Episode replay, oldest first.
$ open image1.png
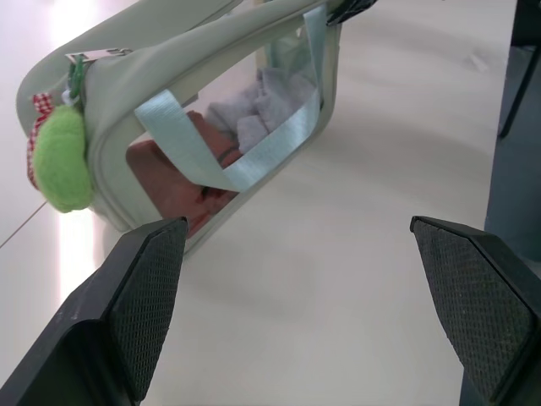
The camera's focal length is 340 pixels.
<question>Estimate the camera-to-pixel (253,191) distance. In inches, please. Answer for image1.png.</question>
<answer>roughly 12.1 in</answer>
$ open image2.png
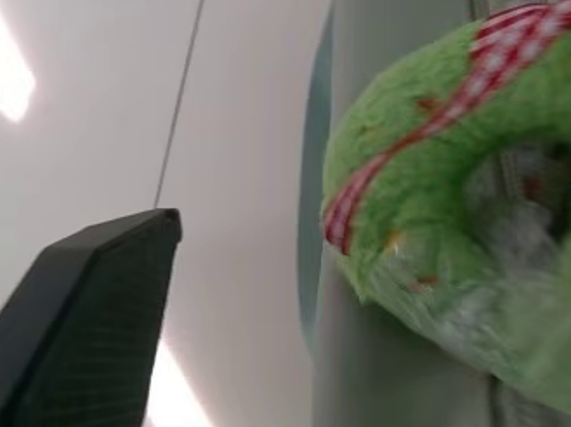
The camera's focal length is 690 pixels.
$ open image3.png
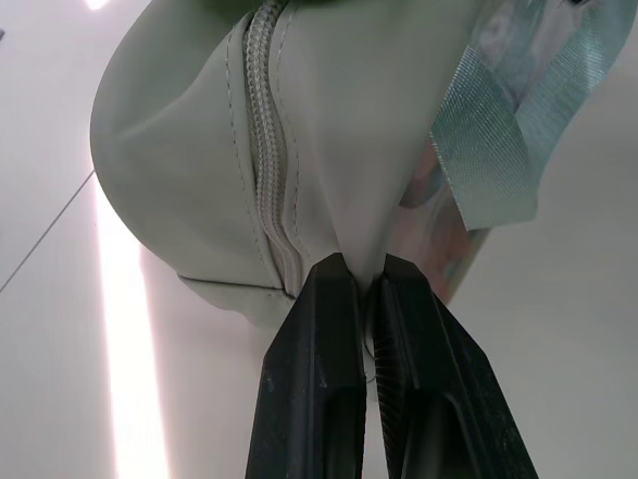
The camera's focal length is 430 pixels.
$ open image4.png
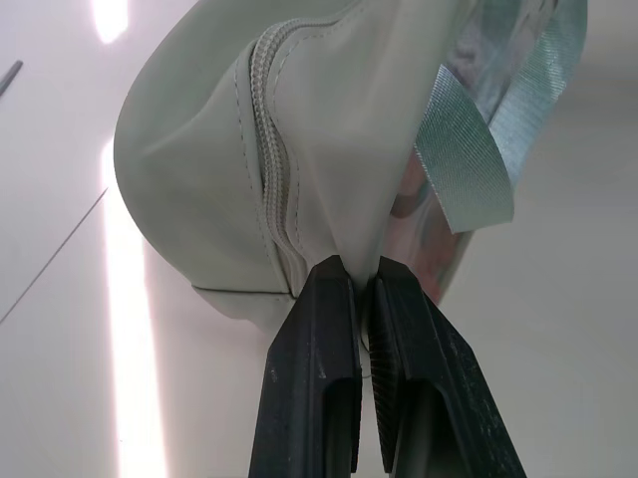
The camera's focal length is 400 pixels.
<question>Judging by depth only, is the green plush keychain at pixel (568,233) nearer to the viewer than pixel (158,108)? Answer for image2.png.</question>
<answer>yes</answer>
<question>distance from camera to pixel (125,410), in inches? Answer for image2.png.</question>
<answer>roughly 3.3 in</answer>
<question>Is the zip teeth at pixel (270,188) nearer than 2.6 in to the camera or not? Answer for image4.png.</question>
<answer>no</answer>
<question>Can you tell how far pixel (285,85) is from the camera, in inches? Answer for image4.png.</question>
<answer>roughly 3.5 in</answer>
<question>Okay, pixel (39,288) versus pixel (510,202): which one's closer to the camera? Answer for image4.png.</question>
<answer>pixel (510,202)</answer>
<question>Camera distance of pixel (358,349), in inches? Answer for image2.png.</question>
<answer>roughly 3.7 in</answer>
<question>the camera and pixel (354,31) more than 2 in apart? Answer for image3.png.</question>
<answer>yes</answer>
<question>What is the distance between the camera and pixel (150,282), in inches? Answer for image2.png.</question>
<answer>roughly 3.7 in</answer>
